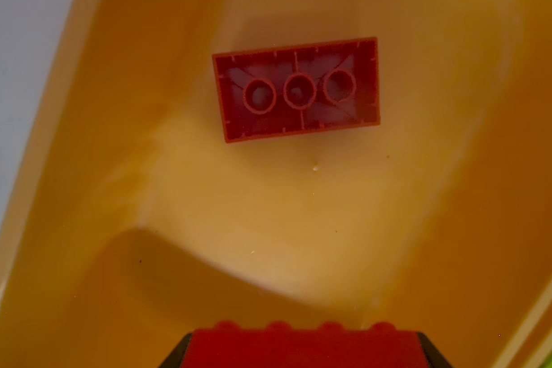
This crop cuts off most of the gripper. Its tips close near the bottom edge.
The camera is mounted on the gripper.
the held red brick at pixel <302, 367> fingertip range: 1.1in.
